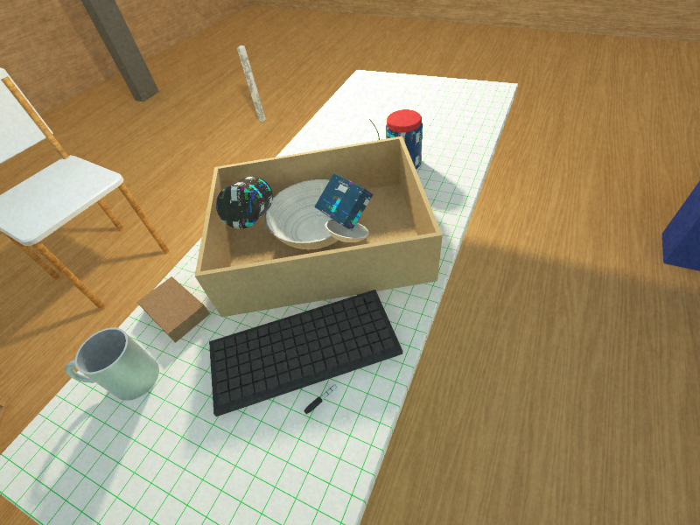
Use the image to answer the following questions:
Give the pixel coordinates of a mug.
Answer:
[122, 373]

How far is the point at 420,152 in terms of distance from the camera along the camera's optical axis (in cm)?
89.5

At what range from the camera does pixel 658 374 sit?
1298 millimetres

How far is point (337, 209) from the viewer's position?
0.687 m

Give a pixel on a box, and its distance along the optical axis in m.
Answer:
(343, 201), 0.682 m

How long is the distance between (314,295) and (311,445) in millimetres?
248

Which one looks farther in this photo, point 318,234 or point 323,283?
point 318,234

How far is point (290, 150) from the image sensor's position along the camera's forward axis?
1.038 meters

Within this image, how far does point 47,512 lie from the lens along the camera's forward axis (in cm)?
52.0

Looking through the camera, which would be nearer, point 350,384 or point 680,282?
point 350,384

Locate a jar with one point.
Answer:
(244, 202)

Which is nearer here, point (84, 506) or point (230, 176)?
point (84, 506)

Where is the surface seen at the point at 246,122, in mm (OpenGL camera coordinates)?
(-736, 991, -2730)

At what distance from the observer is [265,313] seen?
2.285ft

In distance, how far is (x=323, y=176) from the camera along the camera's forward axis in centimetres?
85.1

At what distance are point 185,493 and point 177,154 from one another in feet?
8.069

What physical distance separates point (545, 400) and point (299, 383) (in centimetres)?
104.3

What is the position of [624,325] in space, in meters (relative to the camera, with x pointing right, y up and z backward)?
(1.016, -0.235, -1.424)

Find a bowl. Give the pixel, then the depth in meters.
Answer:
[346, 232], 0.711 meters

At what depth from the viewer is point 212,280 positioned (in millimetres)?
624

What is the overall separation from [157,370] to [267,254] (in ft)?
0.952
